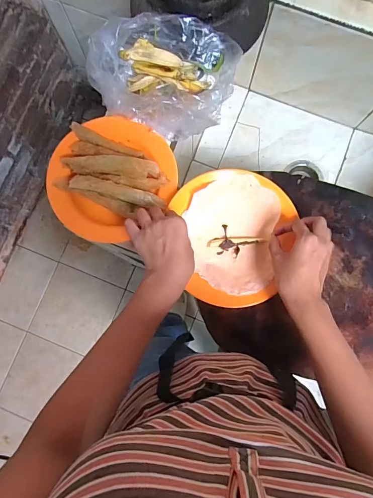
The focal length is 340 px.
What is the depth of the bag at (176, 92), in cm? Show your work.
Edge pixels: (86, 61), (239, 61)
True span ≈ 25.6 cm
Apparent span = 239 - 86 = 153 px
Distance from the camera = focal length * true span / apparent span = 340 * 25.6 / 153 = 56.9 cm
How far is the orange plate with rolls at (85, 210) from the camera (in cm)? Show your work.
Edge pixels: (45, 180), (178, 179)
True span ≈ 22.1 cm
Apparent span = sqrt((178 - 45)^2 + (180 - 179)^2) = 133 px
Distance from the camera = focal length * true span / apparent span = 340 * 22.1 / 133 = 56.5 cm
